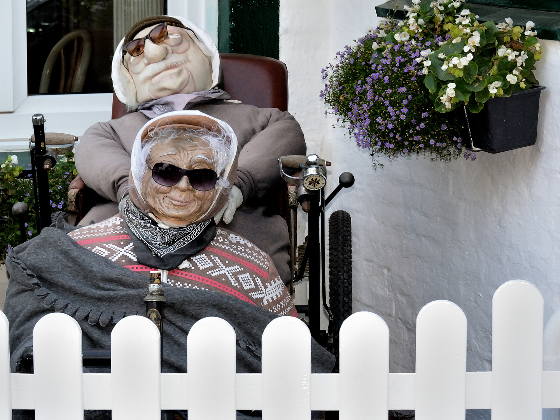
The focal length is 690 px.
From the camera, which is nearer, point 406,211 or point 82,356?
point 82,356

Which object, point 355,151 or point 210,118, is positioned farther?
point 355,151

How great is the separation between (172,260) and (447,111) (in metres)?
0.97

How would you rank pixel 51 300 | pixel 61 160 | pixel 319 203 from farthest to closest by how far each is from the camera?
pixel 61 160
pixel 319 203
pixel 51 300

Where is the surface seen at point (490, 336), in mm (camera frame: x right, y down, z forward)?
(788, 474, 2584)

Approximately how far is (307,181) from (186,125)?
1.36 ft

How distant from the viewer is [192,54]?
2.97 m

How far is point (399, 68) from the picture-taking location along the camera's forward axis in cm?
229

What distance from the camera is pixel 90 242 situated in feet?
7.04

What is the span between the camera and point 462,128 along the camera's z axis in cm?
231

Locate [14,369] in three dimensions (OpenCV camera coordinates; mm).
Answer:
(-715, 429, 1864)

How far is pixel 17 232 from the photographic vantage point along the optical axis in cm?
350

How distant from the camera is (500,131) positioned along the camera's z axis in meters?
2.15

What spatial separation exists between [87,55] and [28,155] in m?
0.77

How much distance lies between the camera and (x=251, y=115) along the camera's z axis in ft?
10.0

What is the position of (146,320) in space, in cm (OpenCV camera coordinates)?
(-30, 24, 152)

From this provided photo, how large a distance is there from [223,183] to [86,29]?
2.47 m

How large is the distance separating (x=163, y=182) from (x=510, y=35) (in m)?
1.16

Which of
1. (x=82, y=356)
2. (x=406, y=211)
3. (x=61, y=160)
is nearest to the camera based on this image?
(x=82, y=356)

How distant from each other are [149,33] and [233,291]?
133 centimetres

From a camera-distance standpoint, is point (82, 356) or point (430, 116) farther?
point (430, 116)

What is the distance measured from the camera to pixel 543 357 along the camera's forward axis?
5.64 ft

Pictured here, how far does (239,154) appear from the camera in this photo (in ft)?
9.14
